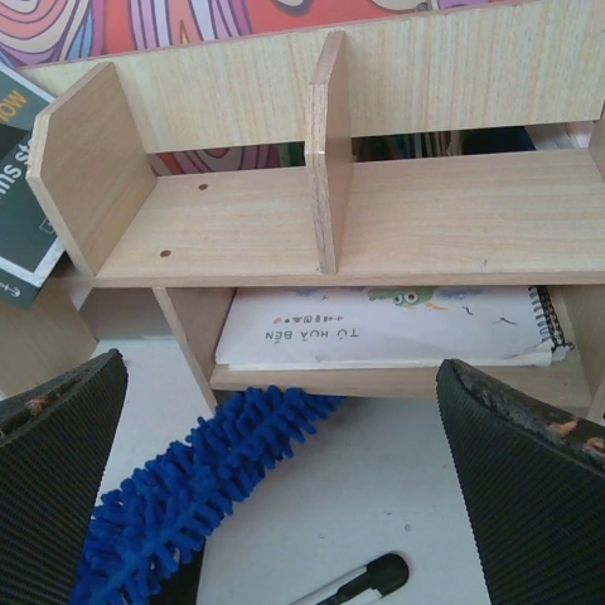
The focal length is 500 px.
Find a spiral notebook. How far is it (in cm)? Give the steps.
Position in the image: (303, 328)
Edges: (223, 330), (558, 325)
Size in the image = sqrt((558 - 223)**2 + (330 - 325)**2) = 335 px
Physical size ~ 29.0 cm
Distance from the camera = focal length * physical size / size in the image = 500 * 29.0 / 335 = 43.3 cm
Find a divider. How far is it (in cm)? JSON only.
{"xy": [328, 145], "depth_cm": 28.7}
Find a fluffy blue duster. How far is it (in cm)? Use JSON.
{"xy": [149, 528], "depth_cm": 34.1}
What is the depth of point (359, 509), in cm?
46.6
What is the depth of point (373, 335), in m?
0.43
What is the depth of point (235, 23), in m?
0.64
